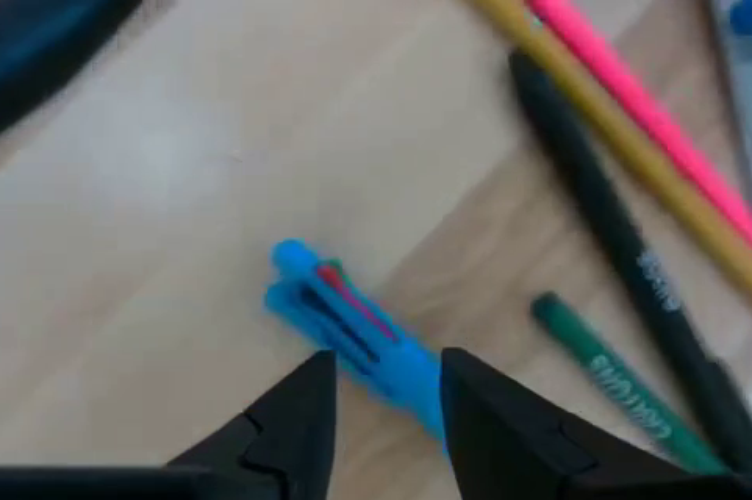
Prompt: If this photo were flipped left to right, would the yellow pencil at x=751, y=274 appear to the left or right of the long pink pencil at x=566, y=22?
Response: left

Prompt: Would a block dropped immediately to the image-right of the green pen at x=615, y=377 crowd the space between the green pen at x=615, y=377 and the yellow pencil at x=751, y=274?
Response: yes

